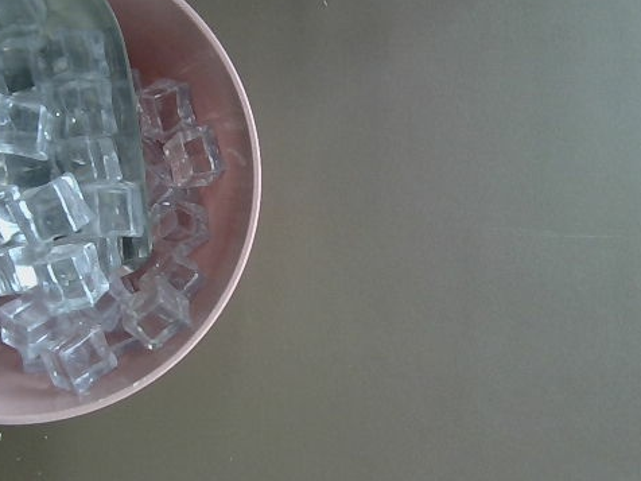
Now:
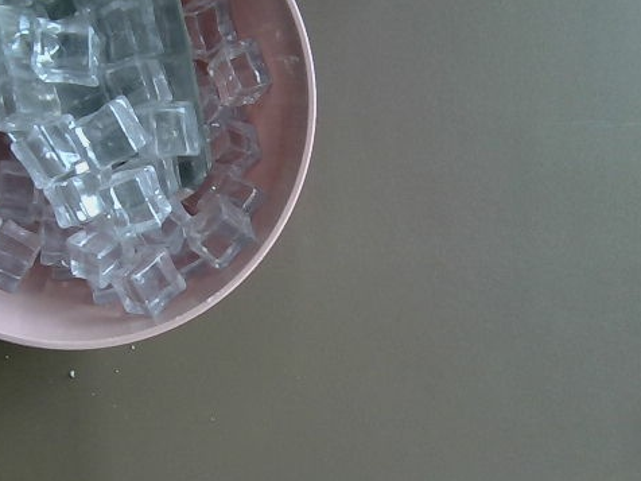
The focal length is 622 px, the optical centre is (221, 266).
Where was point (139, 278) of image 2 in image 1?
[67, 354]
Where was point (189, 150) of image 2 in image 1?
[132, 230]
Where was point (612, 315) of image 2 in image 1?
[546, 422]
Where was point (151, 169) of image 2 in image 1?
[92, 246]
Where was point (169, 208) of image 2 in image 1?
[106, 285]
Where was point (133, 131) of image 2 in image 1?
[76, 208]
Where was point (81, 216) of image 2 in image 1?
[15, 287]
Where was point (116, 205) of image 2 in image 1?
[51, 279]
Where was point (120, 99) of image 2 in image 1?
[66, 175]
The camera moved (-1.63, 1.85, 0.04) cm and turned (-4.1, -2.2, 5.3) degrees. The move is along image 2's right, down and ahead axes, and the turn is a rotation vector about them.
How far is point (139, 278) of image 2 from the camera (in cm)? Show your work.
Same point in image 1: (67, 354)
Lens distortion: small
Corrected for the turn = (67, 354) rotated by (4.1, 2.2, -5.3) degrees = (100, 321)
Shift in y = 321 − 278 = 43 px
Pixels from centre = 321 − 266 = 55 px
Depth = (focal length × move down − pixels from centre × move ahead) / shift = (622 × 1.85 − 55 × 0.04) / 43 = (1150.7 − 2.2) / 43 = 1148.5 / 43 = 26.7 cm
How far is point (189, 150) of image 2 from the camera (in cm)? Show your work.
Same point in image 1: (132, 230)
Lens distortion: small
Corrected for the turn = (132, 230) rotated by (4.1, 2.2, -5.3) degrees = (151, 193)
Shift in y = 193 − 150 = 43 px
Pixels from centre = 193 − 266 = -73 px
Depth = (focal length × move down − pixels from centre × move ahead) / shift = (622 × 1.85 − (-73) × 0.04) / 43 = (1150.7 − (-2.92)) / 43 = 1153.62 / 43 = 26.8 cm
